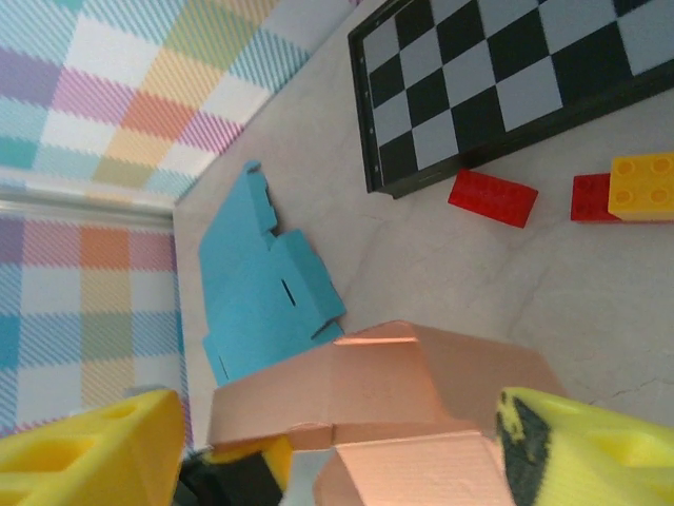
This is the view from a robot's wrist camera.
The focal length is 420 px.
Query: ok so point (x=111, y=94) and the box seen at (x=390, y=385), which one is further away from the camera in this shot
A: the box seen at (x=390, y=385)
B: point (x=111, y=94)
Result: B: point (x=111, y=94)
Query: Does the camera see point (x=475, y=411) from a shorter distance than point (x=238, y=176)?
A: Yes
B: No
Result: A: Yes
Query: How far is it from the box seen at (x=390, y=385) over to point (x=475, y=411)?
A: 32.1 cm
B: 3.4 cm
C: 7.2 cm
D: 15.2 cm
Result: B: 3.4 cm
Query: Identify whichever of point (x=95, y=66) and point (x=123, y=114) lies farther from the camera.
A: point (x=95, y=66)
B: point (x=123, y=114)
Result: B: point (x=123, y=114)
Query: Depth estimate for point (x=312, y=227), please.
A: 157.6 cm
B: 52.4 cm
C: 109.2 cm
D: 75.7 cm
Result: B: 52.4 cm
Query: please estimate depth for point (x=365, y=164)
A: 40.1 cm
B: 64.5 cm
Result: A: 40.1 cm
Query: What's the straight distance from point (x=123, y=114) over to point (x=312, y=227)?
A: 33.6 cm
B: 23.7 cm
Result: A: 33.6 cm
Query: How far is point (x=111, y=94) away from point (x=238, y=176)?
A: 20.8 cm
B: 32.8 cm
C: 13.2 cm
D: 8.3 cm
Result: A: 20.8 cm
